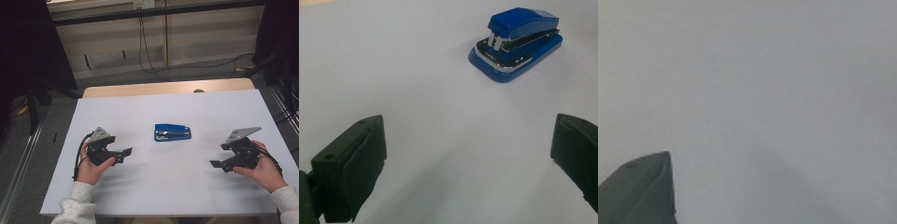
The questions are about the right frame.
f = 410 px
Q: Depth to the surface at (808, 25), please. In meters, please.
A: 0.168 m
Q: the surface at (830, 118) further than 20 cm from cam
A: no
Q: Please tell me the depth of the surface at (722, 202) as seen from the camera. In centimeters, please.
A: 13.4 cm
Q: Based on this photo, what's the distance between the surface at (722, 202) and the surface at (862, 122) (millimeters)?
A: 56 mm
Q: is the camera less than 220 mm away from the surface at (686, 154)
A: yes
